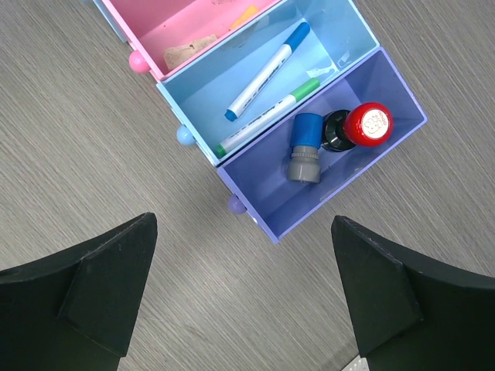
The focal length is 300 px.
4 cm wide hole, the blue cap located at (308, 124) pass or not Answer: Yes.
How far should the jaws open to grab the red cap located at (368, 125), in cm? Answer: Around 3.6 cm.
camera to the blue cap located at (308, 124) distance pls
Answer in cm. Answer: Around 28.1 cm.
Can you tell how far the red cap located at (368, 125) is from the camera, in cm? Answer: Around 23.8 cm.
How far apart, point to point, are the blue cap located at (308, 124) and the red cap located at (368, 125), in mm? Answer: Around 59 mm.
